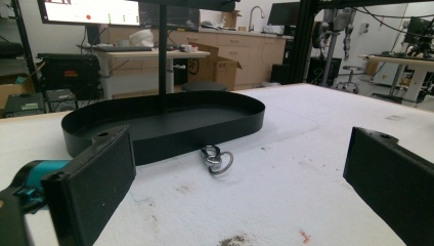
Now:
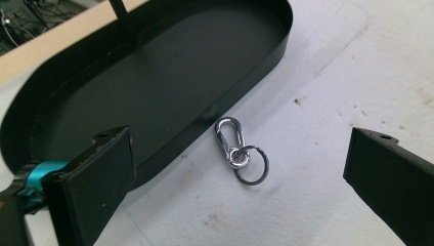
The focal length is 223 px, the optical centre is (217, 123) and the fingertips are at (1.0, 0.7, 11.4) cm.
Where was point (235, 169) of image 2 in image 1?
[209, 167]
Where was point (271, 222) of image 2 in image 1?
[228, 197]
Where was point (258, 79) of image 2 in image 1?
[238, 133]
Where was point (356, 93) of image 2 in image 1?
[306, 151]
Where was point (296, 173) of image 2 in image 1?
[254, 177]
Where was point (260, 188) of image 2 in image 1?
[225, 180]
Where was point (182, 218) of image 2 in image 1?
[160, 184]
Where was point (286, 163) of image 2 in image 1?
[248, 172]
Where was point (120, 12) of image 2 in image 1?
[161, 92]
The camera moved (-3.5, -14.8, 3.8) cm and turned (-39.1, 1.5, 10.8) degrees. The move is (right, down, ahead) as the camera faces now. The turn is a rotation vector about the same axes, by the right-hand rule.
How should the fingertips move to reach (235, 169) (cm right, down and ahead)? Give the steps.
Same point in image 1: (209, 167)
Lens distortion: small
With the camera's turn undone = (209, 167) rotated by (39.1, -1.5, -10.8) degrees = (195, 7)
Parallax in y = 7 - 169 = -162 px
Pixels from centre = 7 - 123 = -116 px
Depth = (focal length * move down - pixels from centre * move ahead) / parallax = (223 * (-14.8) - (-116) * 3.8) / (-162) = (-3300.4 - (-440.8)) / (-162) = -2859.6 / (-162) = 17.7 cm
Right of the camera = (x - centre x) * depth / focal length = (235 - 217) * 17.7 / 223 = 1.4 cm
Down from the camera = (y - centre y) * depth / focal length = (169 - 123) * 17.7 / 223 = 3.7 cm
Offset = (right, down, depth) - fingertips = (1.4, 3.7, 17.7) - (1.0, 0.7, 11.4) = (0.4, 3.0, 6.3) cm
If I closed now, would that point be between the fingertips? no
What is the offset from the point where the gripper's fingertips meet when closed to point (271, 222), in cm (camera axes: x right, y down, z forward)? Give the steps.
Same point in image 1: (228, 197)
Lens distortion: small
With the camera's turn undone = (228, 197) rotated by (39.1, -1.5, -10.8) degrees = (221, 37)
Parallax in y = 37 - 222 = -185 px
Pixels from centre = 37 - 123 = -86 px
Depth = (focal length * move down - pixels from centre * move ahead) / parallax = (223 * (-14.8) - (-86) * 3.8) / (-185) = (-3300.4 - (-326.8)) / (-185) = -2973.6 / (-185) = 16.1 cm
Right of the camera: about 4.0 cm
Down from the camera: about 7.3 cm
Offset = (right, down, depth) - fingertips = (4.0, 7.3, 16.1) - (1.0, 0.7, 11.4) = (3.0, 6.6, 4.7) cm
If I closed now, would that point be between the fingertips? no
